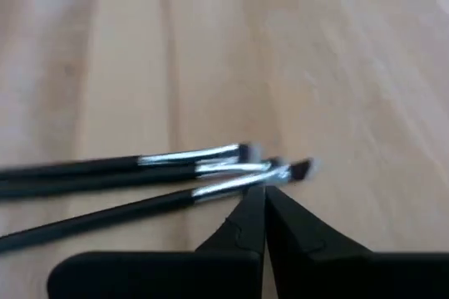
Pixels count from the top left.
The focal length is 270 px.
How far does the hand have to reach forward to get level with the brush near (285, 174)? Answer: Estimated 0.9 centimeters.
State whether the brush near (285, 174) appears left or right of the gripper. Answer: My answer: right.
